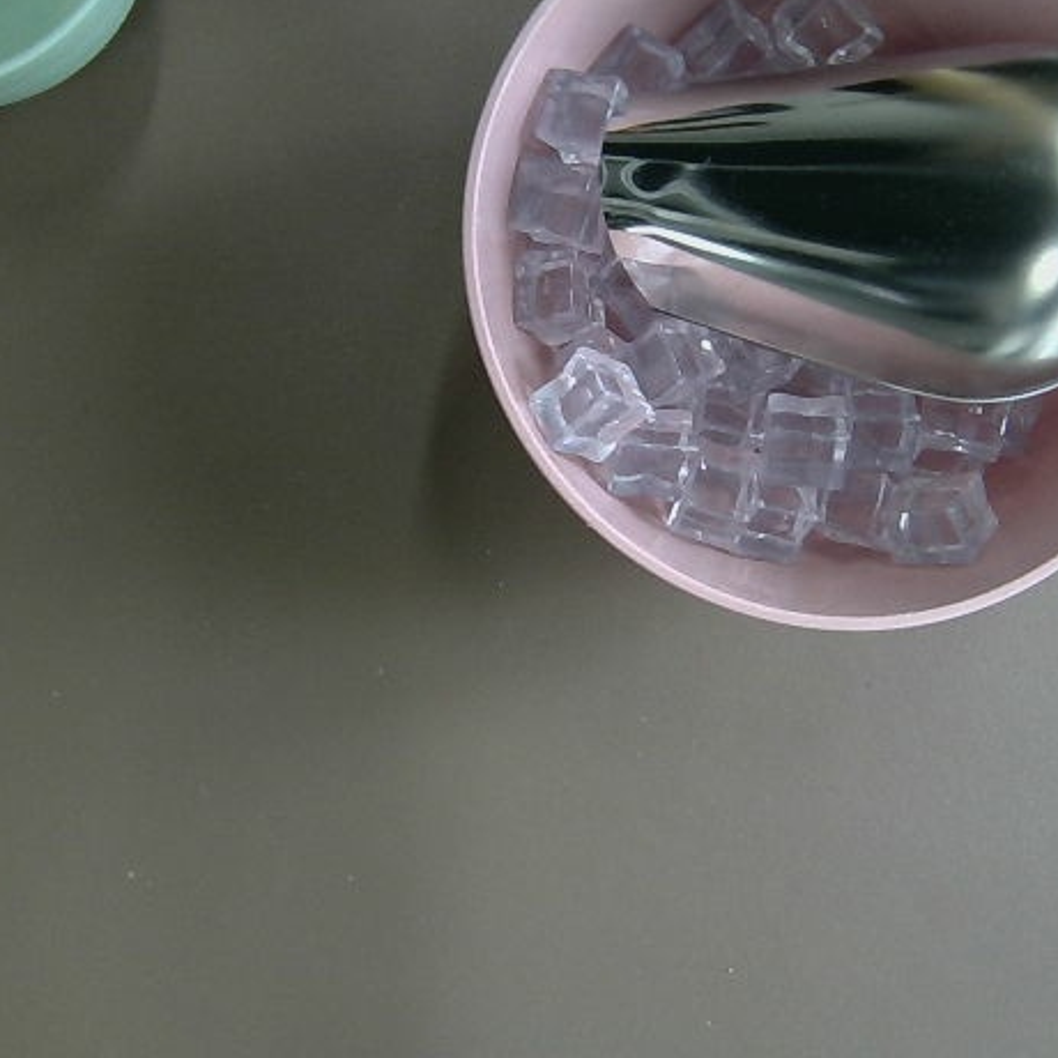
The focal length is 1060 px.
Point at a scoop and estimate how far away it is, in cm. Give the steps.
Pixel: (946, 224)
Edges: (957, 56), (983, 397)
Size in the image = √((983 - 957)² + (397 - 56)²) = 342 px
Actual size ≈ 8.7 cm
Depth = focal length · actual size / size in the image = 1060 · 8.7 / 342 = 27.0 cm
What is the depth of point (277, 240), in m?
0.357
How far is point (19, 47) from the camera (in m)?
0.345
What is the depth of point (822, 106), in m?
0.273
